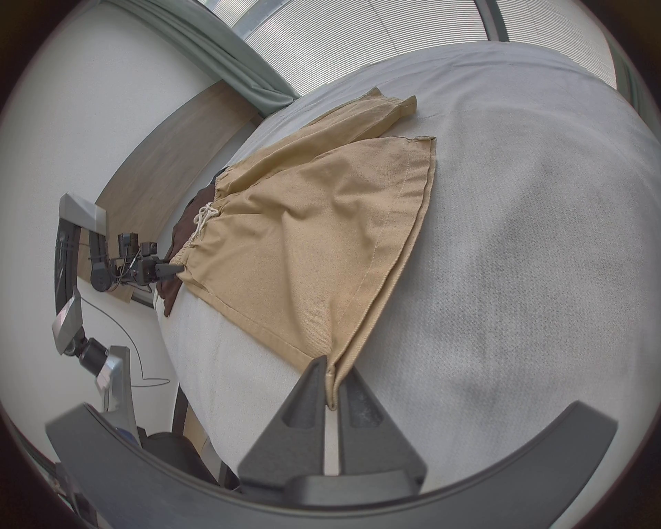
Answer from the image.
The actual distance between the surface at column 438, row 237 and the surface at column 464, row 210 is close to 30 millimetres.
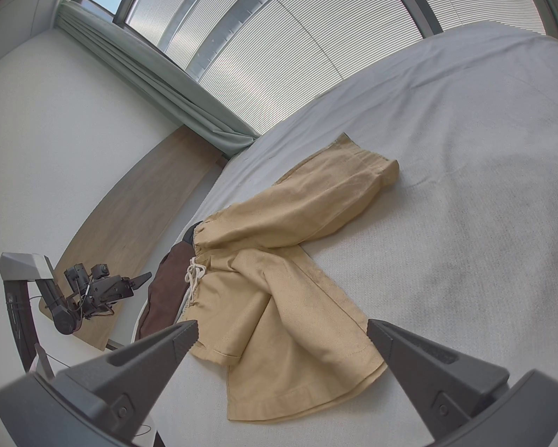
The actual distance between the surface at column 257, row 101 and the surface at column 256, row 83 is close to 119 millimetres.
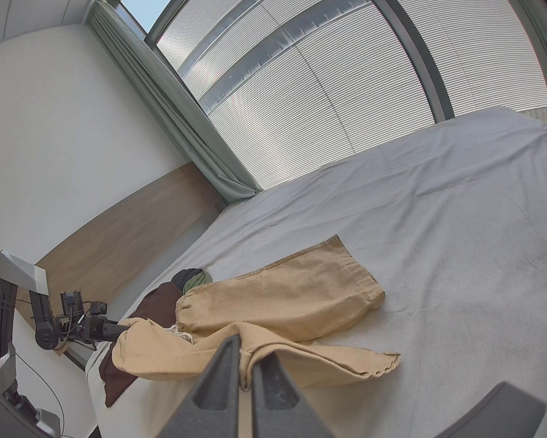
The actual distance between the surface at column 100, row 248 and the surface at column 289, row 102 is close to 1364 millimetres.
